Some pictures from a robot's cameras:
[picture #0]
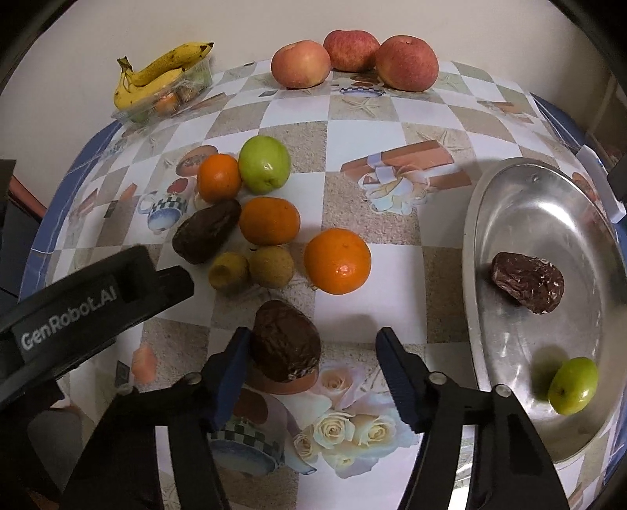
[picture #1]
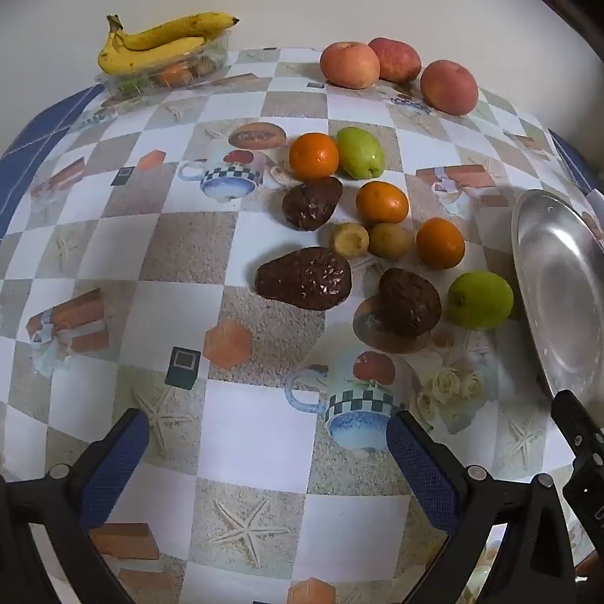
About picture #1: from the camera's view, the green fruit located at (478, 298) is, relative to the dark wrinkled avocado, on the right.
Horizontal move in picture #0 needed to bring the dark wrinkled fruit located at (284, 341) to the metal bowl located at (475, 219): right.
